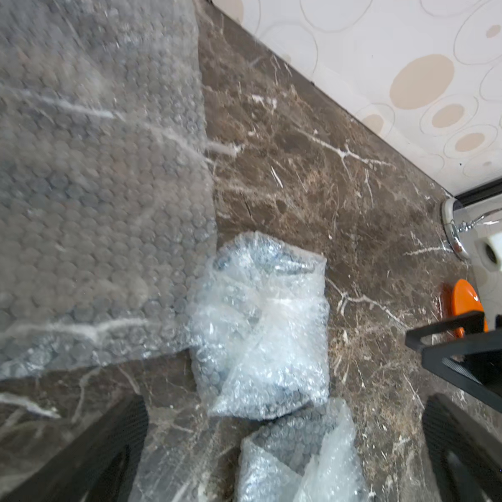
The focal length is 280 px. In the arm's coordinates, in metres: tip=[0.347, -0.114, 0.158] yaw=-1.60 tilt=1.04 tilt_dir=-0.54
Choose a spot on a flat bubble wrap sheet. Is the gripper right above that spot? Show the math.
Flat bubble wrap sheet: at (36, 195)
Going straight down, the gripper lands at: (150, 390)
Gap right in the picture: about -0.092 m
Gap up in the picture: about 0.115 m
Picture right, in the arm's axes = (cos(yaw), sin(yaw)) = (cos(-1.60), sin(-1.60)) = (-0.029, -1.000)
Picture up, in the arm's axes = (-sin(yaw), cos(yaw)) = (1.000, -0.029)
Move = gap right * picture right + gap up * picture up = -0.092 * (-0.029, -1.000) + 0.115 * (1.000, -0.029) = (0.118, 0.089) m
Target = tip + move = (0.347, -0.114) + (0.118, 0.089) = (0.465, -0.025) m
Length of the move = sqrt(0.118^2 + 0.089^2) = 0.148 m
Lined up (within 0.02 m)? 0.148 >= 0.02, so no
